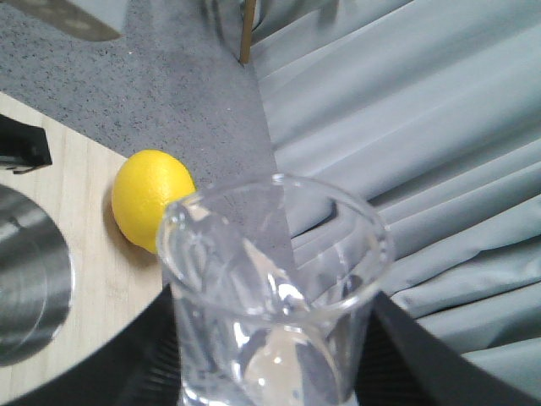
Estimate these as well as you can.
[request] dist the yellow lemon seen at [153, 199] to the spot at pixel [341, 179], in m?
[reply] Roughly 0.431 metres.
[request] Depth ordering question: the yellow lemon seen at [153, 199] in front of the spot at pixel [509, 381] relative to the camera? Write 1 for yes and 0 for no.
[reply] 1
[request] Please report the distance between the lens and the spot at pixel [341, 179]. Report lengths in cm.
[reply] Roughly 68.6 centimetres.
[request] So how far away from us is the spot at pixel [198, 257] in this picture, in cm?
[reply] Roughly 9.1 centimetres.
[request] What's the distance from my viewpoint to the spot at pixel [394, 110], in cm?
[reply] Roughly 72.5 centimetres.
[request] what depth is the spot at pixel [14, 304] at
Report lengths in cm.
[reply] Roughly 11.3 centimetres.
